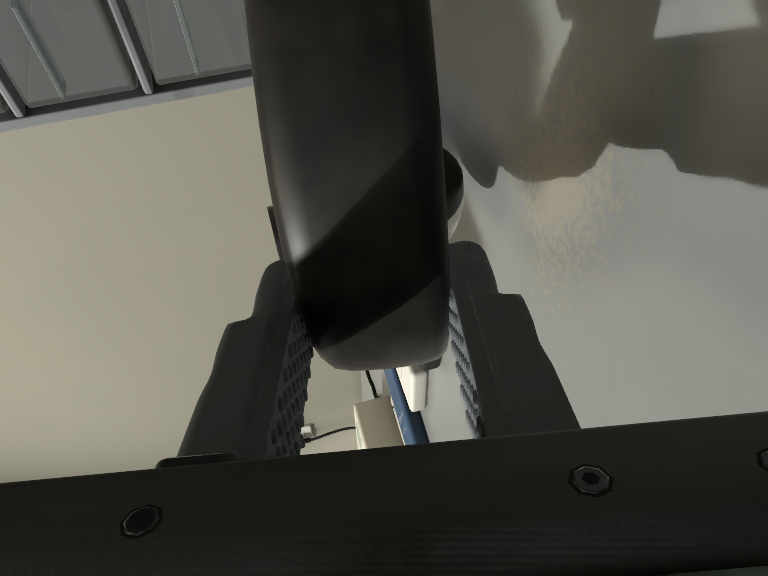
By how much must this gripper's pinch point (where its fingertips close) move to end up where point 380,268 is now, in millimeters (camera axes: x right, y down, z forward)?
(1, -3, -37)

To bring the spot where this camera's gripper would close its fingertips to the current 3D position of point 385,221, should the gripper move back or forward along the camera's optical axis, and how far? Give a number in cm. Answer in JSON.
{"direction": "back", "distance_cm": 4.3}

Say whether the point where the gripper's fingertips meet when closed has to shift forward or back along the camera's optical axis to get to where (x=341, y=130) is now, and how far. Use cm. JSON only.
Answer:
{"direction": "back", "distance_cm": 4.9}

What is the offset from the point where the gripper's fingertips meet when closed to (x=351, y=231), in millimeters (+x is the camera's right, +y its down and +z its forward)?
(-4, -10, -42)

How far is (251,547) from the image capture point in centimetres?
6.6

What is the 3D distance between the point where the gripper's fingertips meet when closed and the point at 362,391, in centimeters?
111.1

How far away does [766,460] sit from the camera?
0.069 metres

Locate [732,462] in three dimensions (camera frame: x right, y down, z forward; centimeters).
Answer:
(3.9, 1.9, 6.9)

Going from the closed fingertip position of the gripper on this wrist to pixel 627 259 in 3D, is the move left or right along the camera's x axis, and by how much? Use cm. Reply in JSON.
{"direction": "right", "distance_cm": 7.2}

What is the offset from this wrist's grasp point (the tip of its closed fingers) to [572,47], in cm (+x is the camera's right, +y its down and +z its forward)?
(5.7, -6.9, 1.9)

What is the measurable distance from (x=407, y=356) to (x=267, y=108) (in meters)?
0.073

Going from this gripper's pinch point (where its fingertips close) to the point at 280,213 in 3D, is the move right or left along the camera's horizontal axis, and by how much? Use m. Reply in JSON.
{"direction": "left", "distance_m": 0.018}

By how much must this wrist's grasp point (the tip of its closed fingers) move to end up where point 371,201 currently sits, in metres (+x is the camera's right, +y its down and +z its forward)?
(0.000, -0.016, -0.045)

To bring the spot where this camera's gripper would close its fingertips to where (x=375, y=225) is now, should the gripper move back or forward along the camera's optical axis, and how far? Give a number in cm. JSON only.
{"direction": "back", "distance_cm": 4.2}

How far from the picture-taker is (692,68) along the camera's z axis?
137mm

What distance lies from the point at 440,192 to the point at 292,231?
0.030m

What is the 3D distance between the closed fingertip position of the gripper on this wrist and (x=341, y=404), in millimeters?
1222

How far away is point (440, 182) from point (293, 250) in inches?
1.27

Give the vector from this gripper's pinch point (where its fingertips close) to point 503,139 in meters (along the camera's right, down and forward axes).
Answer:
(0.049, -0.058, 0.085)

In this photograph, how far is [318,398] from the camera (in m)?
1.295
